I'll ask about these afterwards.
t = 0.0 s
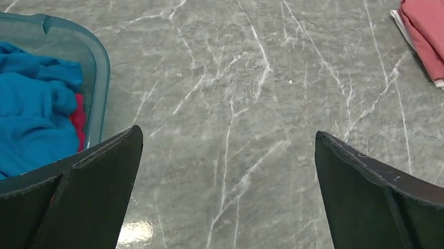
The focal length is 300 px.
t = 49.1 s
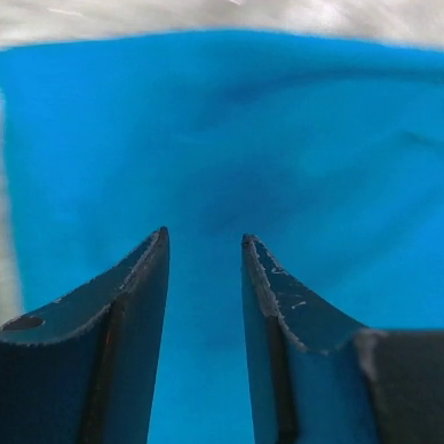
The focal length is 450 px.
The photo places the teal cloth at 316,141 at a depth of 0.203 m.
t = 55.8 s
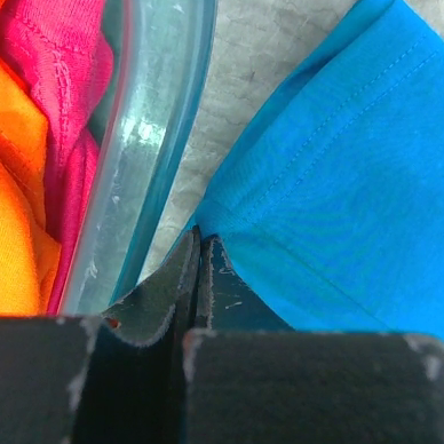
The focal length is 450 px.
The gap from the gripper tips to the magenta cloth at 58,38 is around 0.077 m.
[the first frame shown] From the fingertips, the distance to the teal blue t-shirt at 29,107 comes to 0.210 m.
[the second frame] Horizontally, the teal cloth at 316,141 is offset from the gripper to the right.
